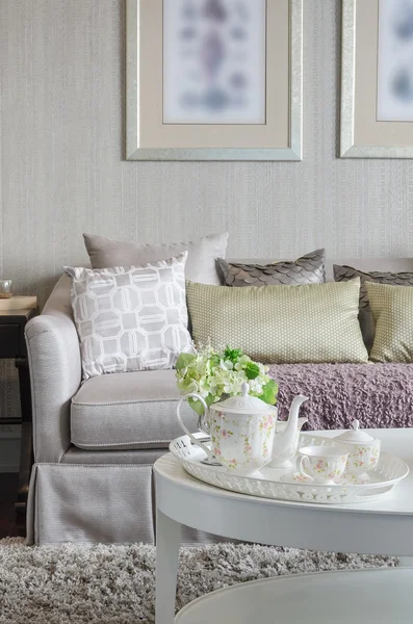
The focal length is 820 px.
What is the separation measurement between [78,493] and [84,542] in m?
0.15

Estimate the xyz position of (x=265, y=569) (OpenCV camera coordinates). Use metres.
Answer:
(0.16, 0.69, 2.20)

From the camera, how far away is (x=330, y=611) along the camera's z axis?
159 cm

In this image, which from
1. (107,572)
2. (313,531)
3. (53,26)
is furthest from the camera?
(53,26)

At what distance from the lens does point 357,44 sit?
3.60 m

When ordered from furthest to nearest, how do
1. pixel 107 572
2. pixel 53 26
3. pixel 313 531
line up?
pixel 53 26, pixel 107 572, pixel 313 531

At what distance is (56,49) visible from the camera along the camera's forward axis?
3.56 meters

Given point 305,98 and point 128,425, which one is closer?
point 128,425

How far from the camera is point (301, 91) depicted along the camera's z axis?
11.8ft

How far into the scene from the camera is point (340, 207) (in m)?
3.67

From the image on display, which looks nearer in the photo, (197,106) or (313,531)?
(313,531)

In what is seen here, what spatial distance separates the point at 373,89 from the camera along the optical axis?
3.63 m

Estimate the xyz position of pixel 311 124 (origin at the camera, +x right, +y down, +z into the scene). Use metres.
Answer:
(0.47, -0.84, 3.63)

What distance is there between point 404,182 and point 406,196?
6 cm

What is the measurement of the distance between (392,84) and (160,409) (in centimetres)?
200

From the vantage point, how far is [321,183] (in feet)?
12.0

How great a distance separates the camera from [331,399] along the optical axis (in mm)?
2531

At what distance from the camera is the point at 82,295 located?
9.50 ft

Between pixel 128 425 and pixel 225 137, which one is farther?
pixel 225 137

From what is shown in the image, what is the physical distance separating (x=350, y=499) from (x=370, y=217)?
249cm

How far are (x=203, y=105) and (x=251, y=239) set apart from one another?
628 millimetres

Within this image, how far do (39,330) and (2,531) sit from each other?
704 mm

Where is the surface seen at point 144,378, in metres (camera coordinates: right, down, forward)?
(-0.20, 0.22, 2.66)
